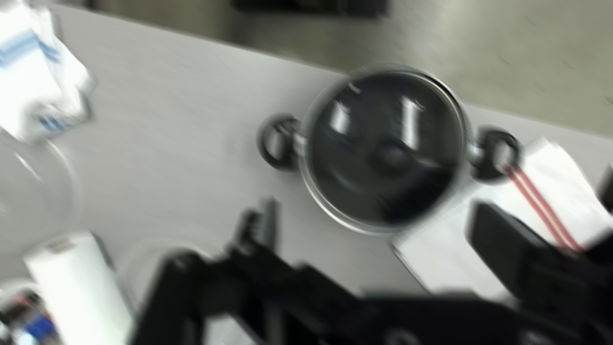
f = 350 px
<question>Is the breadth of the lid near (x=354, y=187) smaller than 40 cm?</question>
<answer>yes</answer>
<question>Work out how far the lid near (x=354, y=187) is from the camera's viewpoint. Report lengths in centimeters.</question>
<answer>62</answer>
